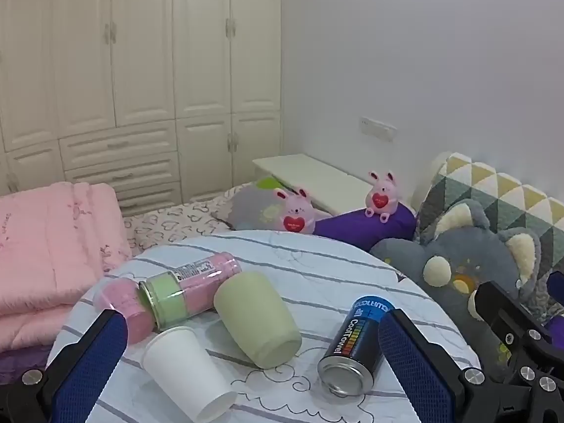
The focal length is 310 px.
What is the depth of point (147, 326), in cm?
34.9
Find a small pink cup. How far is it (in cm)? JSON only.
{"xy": [119, 294], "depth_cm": 34.6}
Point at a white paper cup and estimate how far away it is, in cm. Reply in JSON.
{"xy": [176, 361], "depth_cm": 26.5}
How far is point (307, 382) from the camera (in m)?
0.302
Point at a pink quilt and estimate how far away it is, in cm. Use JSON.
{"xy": [6, 268], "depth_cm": 69.8}
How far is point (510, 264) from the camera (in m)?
0.591
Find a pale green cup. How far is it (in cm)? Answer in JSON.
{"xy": [253, 312], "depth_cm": 32.7}
